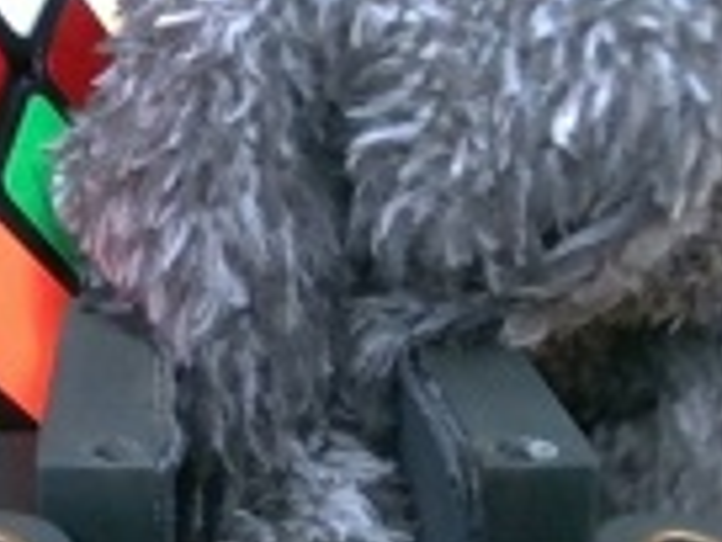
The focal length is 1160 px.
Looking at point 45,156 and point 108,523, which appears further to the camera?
point 45,156

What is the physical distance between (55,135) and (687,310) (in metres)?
0.060

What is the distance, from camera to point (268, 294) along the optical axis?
8.6cm

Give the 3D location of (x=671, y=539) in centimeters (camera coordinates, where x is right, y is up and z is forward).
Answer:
(1.8, -1.6, 7.4)

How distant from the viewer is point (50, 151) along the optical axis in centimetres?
10.7

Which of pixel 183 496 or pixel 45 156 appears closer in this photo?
pixel 183 496

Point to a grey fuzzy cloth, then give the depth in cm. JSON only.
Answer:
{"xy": [538, 172], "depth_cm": 8.8}

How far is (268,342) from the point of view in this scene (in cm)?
8.6

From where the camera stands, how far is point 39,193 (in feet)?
0.330

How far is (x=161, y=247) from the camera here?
86 mm

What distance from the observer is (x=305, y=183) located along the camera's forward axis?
89 mm

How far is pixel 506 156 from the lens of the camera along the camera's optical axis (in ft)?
0.287

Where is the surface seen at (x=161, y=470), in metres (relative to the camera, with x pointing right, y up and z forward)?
(-0.013, -0.013, 0.072)

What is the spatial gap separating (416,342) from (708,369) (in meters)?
0.028

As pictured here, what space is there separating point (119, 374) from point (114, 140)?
0.021 metres

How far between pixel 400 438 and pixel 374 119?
24 millimetres

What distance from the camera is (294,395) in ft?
0.284
